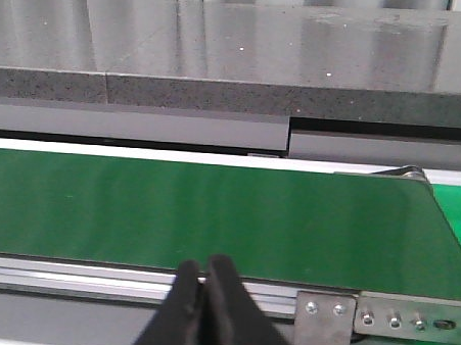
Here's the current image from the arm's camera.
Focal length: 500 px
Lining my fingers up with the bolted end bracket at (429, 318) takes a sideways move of 12.5 cm to the right.
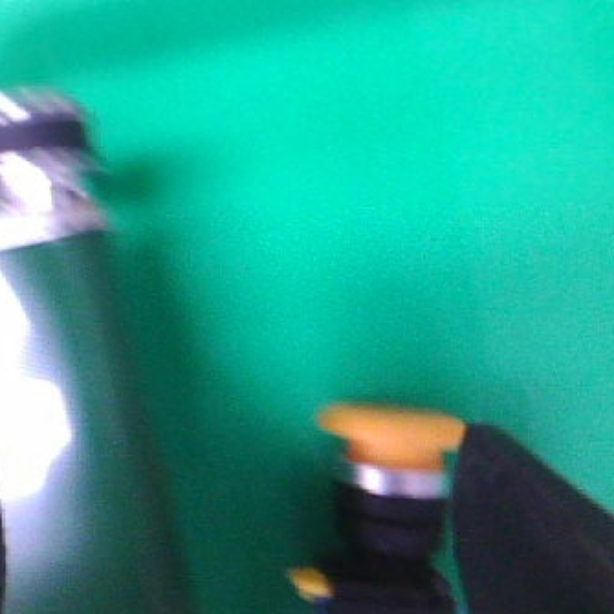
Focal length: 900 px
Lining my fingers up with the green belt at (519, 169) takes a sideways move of 7.7 cm to the right.
